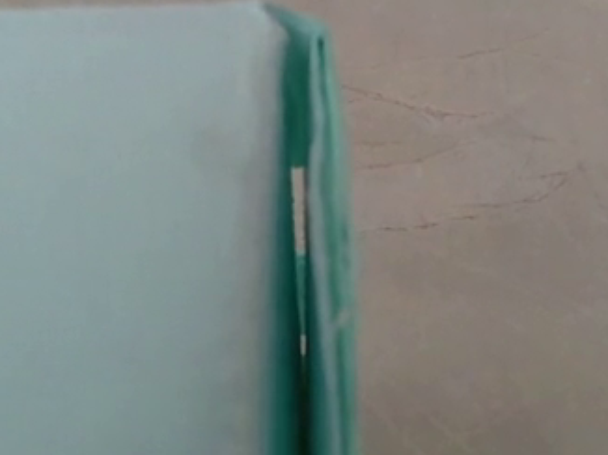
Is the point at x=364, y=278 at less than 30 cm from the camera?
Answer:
Yep.
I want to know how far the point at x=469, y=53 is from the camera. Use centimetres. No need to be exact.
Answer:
15 cm.
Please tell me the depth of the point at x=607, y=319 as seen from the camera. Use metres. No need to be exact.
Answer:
0.13 m.
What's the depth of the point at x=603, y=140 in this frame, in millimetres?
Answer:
140 mm.
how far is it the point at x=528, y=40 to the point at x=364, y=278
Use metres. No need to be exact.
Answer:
0.06 m.
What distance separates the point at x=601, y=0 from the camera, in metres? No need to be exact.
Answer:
0.15 m.
